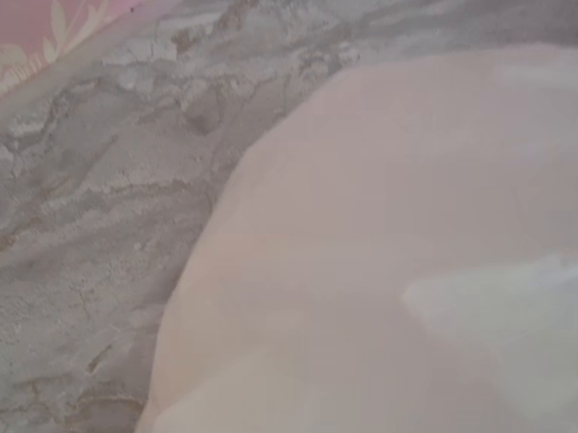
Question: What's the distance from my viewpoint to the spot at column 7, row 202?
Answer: about 14.5 inches

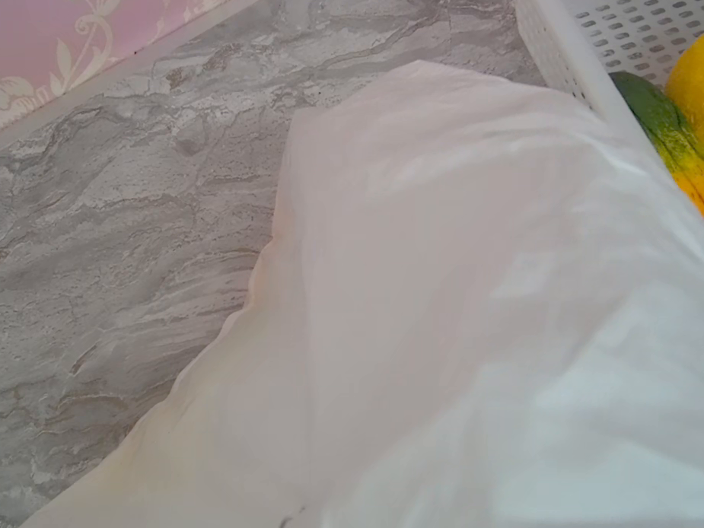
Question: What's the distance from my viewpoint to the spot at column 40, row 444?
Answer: about 13.2 inches

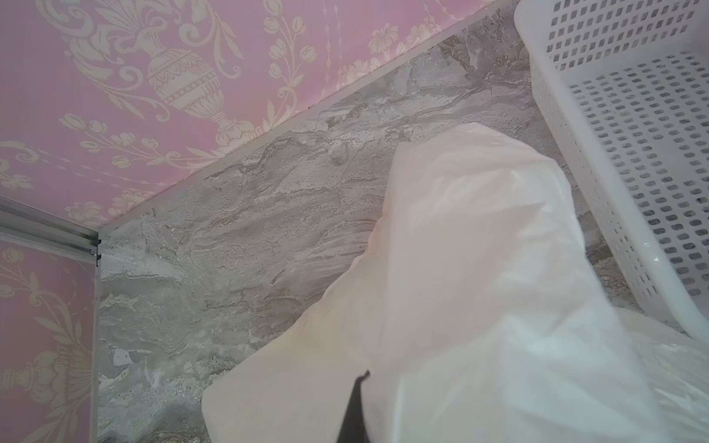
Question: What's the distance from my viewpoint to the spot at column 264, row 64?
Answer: about 16.8 inches

